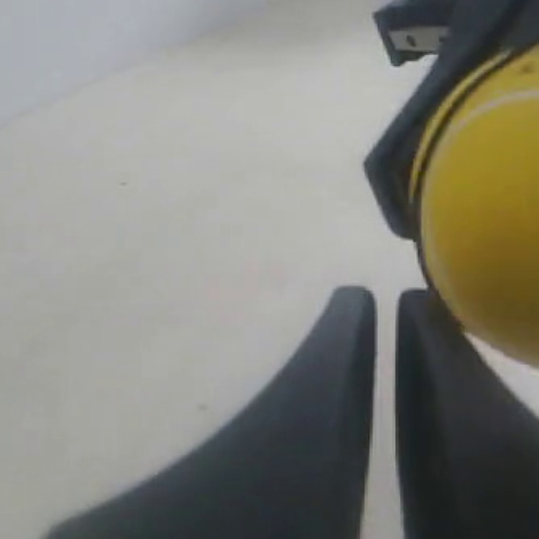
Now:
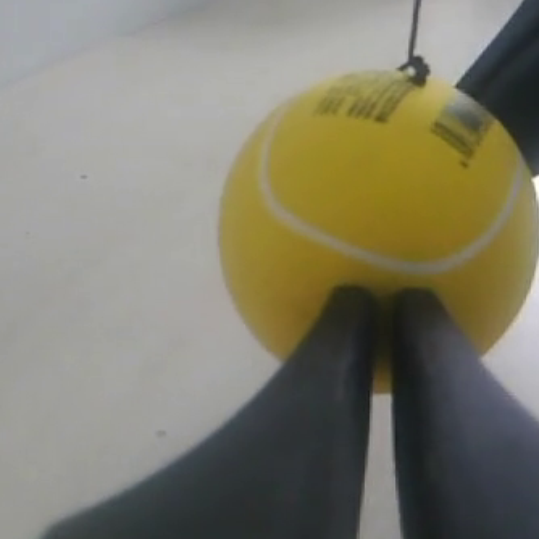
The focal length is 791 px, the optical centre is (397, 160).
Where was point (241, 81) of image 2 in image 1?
[267, 93]
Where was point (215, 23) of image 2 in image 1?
[241, 40]
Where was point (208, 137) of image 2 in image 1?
[238, 146]
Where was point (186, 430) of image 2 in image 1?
[224, 406]
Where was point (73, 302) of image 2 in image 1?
[117, 297]
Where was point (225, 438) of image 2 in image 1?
on the gripper
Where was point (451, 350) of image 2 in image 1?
on the gripper
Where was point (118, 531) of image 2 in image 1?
on the gripper
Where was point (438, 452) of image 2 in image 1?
on the gripper
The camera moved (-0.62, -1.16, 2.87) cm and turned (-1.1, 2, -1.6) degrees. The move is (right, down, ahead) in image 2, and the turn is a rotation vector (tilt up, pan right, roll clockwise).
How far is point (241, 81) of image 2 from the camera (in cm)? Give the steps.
Match in image 1: (267, 93)
Lens distortion: small
Corrected for the turn = (267, 93) rotated by (1.1, -2, 1.6) degrees = (240, 73)
Parallax in y = 73 - 81 = -8 px, too small to triangulate
Estimated depth ~ 77.3 cm
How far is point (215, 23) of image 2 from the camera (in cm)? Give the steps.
Match in image 1: (241, 40)
Lens distortion: small
Corrected for the turn = (241, 40) rotated by (1.1, -2, 1.6) degrees = (215, 19)
Parallax in y = 19 - 23 = -4 px, too small to triangulate
Estimated depth ~ 94.5 cm
